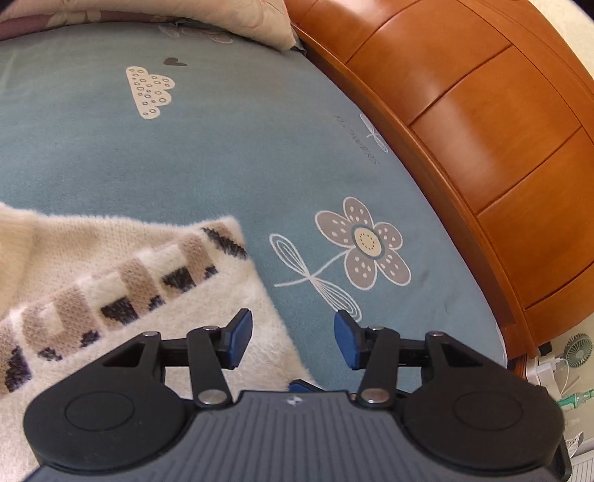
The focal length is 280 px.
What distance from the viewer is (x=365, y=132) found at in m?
0.56

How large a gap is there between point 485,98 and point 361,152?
330mm

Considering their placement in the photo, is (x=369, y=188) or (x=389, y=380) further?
(x=369, y=188)

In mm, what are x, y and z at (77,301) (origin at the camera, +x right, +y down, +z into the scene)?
(-131, 31, 128)

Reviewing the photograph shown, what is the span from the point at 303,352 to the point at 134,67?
0.43m

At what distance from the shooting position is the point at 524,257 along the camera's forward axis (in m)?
0.45

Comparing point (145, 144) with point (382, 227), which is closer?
point (145, 144)

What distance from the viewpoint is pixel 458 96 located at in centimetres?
46.5

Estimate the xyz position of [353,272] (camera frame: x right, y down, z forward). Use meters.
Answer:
(0.069, 0.025, 0.318)

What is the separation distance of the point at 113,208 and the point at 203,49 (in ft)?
1.35

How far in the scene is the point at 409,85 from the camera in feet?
1.74

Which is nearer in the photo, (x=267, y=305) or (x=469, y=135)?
(x=267, y=305)

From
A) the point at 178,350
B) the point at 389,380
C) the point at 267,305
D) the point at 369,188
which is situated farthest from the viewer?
the point at 369,188

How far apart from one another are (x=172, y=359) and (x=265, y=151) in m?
0.30

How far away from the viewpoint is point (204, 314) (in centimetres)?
17.9

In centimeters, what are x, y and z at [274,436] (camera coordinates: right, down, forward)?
(-0.4, 3.8, 4.8)

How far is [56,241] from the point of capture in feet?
0.46

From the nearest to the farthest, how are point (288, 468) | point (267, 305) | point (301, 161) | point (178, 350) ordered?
1. point (288, 468)
2. point (178, 350)
3. point (267, 305)
4. point (301, 161)

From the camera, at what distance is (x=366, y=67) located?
58.2cm

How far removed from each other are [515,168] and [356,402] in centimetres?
61.9

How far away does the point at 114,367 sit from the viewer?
0.209ft

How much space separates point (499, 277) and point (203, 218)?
590 mm

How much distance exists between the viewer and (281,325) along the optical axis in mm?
202
